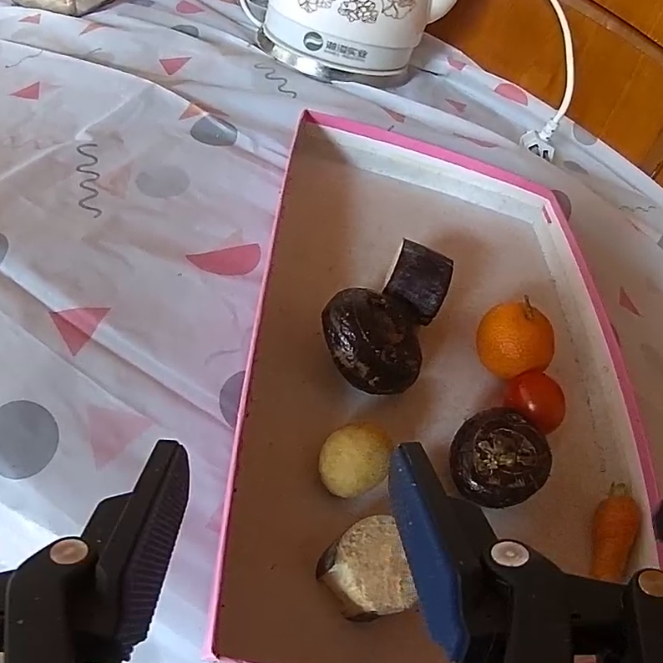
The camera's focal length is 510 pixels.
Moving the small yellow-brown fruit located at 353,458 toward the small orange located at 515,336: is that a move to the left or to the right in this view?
right
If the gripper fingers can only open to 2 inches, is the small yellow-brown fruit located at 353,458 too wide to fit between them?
nope
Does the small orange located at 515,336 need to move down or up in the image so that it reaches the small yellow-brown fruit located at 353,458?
down
